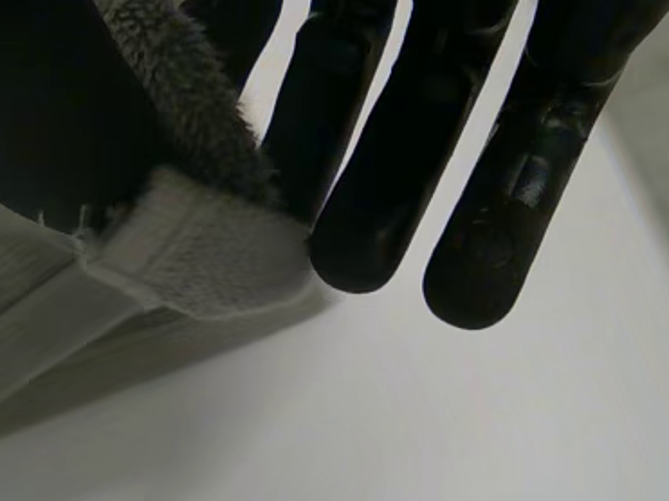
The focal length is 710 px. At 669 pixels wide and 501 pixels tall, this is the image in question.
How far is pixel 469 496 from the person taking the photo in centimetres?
34.7

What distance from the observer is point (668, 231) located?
656 mm

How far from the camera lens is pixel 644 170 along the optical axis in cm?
66.1

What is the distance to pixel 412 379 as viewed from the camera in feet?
1.157

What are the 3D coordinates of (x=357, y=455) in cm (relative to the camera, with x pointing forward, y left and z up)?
(31.6, -1.0, -9.2)

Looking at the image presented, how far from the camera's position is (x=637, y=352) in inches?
20.62

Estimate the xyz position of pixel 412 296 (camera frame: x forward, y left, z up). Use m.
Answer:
(0.370, -0.039, -0.024)

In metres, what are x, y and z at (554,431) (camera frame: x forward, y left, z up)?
(0.414, -0.125, -0.104)

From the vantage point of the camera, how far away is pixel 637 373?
0.511 metres

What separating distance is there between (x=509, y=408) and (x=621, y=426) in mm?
116

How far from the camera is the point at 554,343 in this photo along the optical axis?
0.453m

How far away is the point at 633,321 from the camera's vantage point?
54.2cm

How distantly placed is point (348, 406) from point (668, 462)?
281mm

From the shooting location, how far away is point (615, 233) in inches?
22.99
